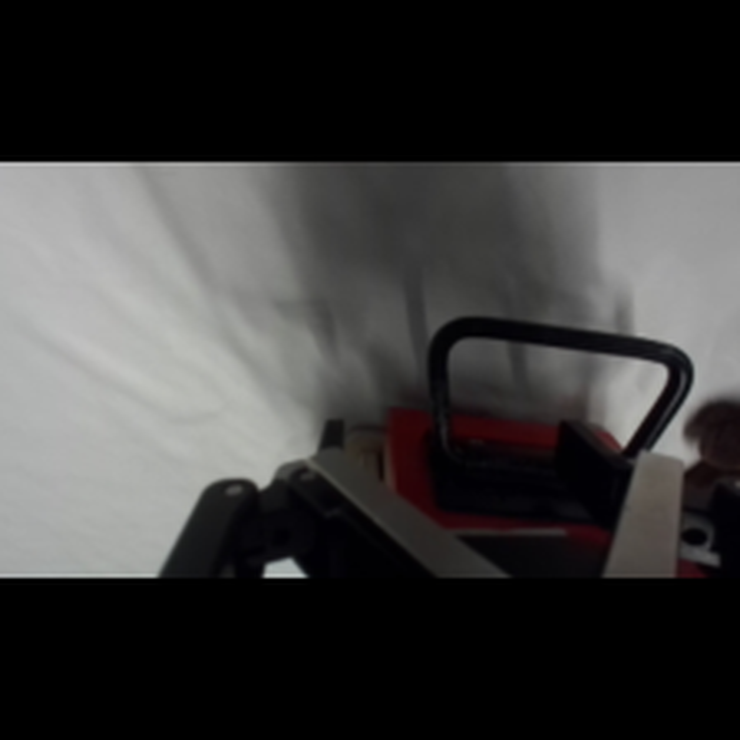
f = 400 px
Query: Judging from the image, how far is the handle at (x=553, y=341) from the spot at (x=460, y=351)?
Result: 59 mm
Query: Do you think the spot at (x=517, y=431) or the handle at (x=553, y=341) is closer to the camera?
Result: The handle at (x=553, y=341)
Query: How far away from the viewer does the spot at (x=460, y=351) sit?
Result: 199 mm
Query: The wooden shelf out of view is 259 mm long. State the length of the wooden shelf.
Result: The wooden shelf is 259 mm long.
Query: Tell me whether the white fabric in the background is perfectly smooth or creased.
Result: The white fabric is creased, with soft folds running across it.
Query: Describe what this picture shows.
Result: A blurry, dim view shows a red object with a black bar handle in front of a white, wrinkled cloth-like surface, with dark and grey gripper parts along the bottom edge.
